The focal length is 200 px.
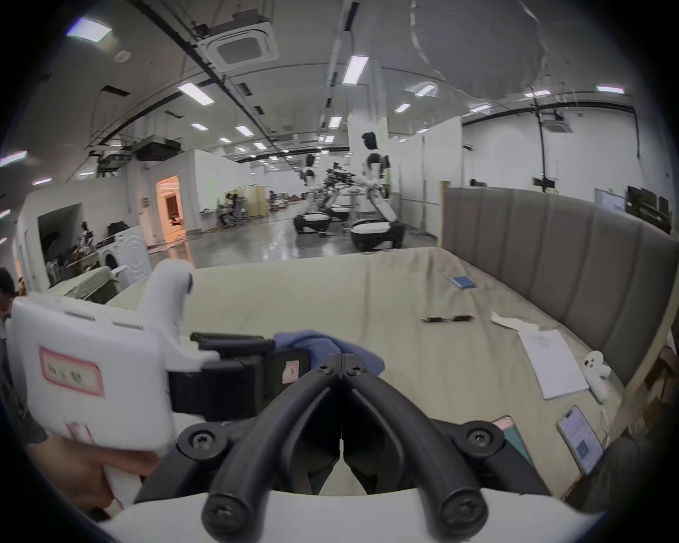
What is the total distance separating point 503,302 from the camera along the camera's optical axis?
1.593 feet

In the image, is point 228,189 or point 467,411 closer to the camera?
point 467,411

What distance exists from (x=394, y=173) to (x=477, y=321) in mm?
4222

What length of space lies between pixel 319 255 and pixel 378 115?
5.141 meters

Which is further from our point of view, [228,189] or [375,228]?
[228,189]

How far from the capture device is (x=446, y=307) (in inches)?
20.41

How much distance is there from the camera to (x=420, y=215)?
3.286m

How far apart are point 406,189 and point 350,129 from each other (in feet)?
10.103

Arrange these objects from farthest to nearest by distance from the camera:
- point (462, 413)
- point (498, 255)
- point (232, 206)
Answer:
point (232, 206)
point (498, 255)
point (462, 413)

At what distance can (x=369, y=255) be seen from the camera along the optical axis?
38.99 inches

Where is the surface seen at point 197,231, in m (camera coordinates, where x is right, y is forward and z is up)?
(-5.059, 5.936, 1.457)

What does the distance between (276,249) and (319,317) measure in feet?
9.201

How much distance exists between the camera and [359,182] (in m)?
2.199

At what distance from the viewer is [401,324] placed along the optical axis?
47.2 centimetres

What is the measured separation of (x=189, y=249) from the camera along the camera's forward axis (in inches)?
160.26

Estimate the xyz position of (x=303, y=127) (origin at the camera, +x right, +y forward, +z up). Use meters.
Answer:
(-1.517, 6.957, 6.060)

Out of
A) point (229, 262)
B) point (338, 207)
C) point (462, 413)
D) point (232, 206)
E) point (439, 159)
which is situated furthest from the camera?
point (232, 206)

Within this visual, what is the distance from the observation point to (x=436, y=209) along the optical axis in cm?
273.6

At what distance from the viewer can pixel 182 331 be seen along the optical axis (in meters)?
0.459

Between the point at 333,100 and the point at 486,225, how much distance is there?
7.711m

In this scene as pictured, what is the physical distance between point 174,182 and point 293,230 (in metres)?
5.404

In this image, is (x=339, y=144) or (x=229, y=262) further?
(x=339, y=144)

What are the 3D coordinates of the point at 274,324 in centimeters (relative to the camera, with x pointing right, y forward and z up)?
(-17.0, 50.3, -14.0)
